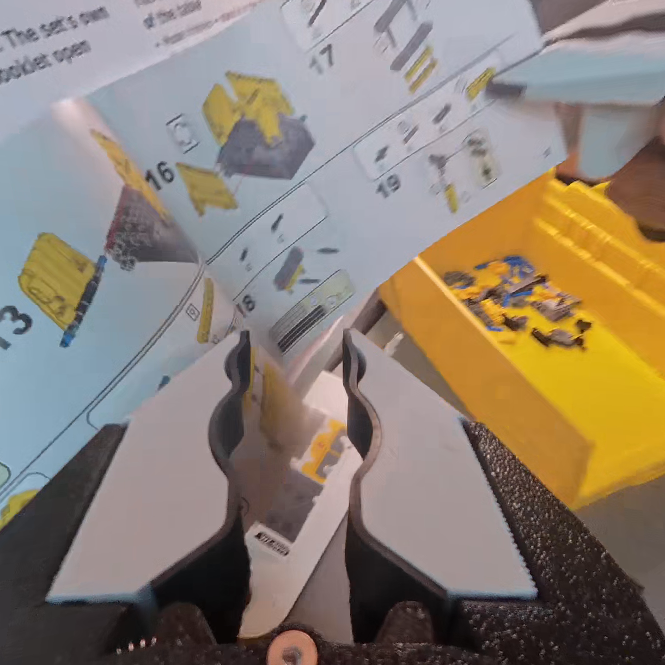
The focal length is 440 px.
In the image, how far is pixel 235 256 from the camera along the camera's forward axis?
0.630 feet

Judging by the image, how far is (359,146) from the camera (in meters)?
0.211

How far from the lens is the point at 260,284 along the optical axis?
0.202 m

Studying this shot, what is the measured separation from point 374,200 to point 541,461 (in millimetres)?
221

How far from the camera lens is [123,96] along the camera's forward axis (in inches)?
6.15

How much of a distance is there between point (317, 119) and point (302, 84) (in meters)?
0.014

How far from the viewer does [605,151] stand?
22.2 cm

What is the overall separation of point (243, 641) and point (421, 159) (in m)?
0.298

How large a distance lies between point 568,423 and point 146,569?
10.71 inches

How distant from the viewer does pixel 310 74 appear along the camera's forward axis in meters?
0.199

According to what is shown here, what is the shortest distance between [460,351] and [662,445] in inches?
5.92

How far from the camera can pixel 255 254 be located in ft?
0.654

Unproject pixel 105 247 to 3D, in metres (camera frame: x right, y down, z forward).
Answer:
(-0.068, -0.024, 0.130)

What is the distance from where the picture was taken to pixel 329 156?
0.209 m

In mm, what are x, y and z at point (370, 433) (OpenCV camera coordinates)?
(8, 23, 98)

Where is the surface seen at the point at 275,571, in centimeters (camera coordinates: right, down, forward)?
(-4.1, 16.9, 28.9)

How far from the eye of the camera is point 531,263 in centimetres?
54.1
